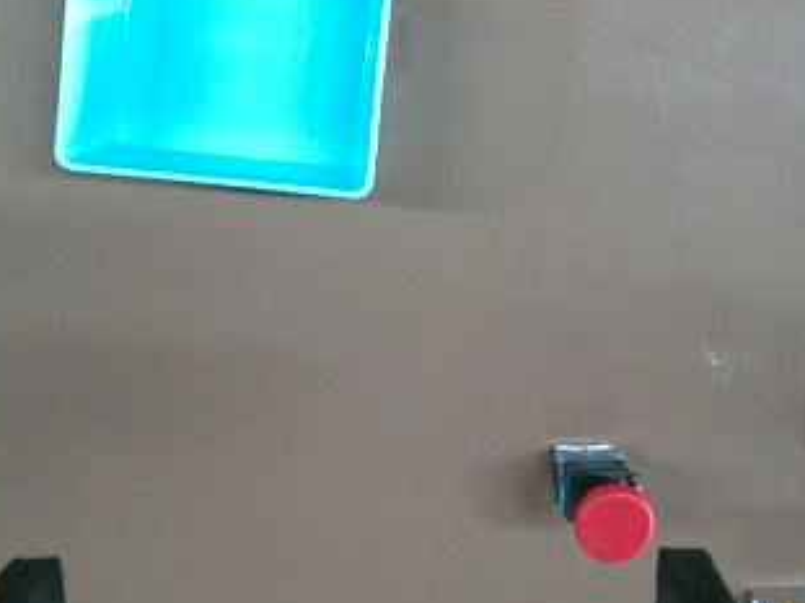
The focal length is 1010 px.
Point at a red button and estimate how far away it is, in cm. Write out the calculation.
Location: (614, 524)
Edges: (614, 482), (614, 562)
Apparent size = 562 - 482 = 80 px
Actual size ≈ 3.9 cm
Depth = focal length * actual size / apparent size = 1010 * 3.9 / 80 = 49.2 cm
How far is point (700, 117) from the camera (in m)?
0.54
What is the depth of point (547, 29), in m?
0.53
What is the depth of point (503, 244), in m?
0.54
